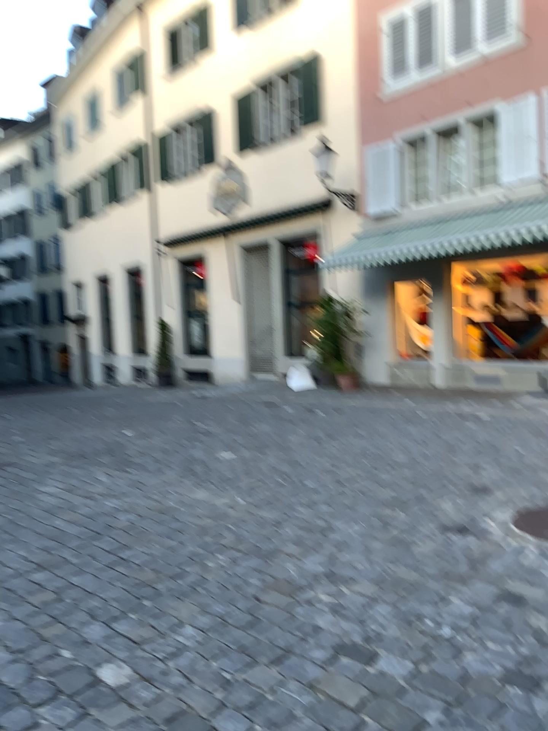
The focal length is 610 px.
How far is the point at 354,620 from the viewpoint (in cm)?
262

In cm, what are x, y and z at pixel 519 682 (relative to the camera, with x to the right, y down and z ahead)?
(88, 116, 216)

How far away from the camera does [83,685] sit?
2.18 m

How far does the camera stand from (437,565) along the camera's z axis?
3.20m

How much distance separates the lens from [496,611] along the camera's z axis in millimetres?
2697

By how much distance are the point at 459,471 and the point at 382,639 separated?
8.94 feet

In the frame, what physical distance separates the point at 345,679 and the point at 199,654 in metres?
0.57

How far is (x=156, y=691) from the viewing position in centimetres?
214

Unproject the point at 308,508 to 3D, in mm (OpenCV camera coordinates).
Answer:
(248, 1052, 4234)

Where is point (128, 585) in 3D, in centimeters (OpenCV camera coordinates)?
(-71, 112, 299)

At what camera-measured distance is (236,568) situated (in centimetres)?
319

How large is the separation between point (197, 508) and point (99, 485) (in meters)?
1.06

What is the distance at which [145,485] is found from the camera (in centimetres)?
488

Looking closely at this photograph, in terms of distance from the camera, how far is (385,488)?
462 centimetres

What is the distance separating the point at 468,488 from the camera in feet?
14.8
